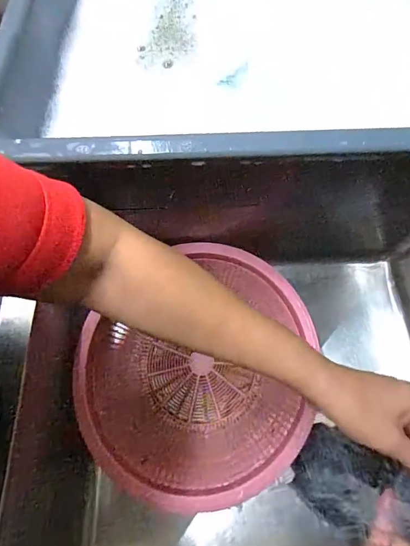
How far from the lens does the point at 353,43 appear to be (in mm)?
588

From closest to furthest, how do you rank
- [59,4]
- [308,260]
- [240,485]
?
[59,4], [240,485], [308,260]

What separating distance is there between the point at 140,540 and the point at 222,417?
0.190 meters

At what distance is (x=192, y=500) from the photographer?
51.7 cm

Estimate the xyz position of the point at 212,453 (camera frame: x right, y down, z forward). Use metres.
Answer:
(0.015, 0.247, 0.599)

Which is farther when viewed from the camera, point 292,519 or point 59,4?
point 292,519

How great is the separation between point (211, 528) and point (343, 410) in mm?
379

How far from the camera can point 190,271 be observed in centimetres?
30.1

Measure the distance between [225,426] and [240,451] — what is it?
4.7 cm

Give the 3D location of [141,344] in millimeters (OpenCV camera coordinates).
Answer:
(-100, 107, 660)

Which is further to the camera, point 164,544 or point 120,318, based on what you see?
point 164,544

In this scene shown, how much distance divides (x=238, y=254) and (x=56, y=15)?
0.392 meters

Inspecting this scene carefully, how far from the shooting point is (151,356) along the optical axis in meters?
0.659

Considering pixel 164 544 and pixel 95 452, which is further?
pixel 164 544

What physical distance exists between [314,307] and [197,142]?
1.550 feet

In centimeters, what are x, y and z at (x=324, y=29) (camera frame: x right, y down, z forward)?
(20.3, -41.2, 56.5)

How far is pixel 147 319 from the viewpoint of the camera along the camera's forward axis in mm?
308

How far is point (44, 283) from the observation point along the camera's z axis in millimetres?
247

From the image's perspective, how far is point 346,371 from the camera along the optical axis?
34.5 centimetres

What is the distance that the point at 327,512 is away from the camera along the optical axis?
1.902 ft

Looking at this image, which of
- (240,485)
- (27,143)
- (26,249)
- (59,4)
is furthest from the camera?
(240,485)

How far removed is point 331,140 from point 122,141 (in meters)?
0.171

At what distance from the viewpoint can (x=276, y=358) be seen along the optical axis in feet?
1.071
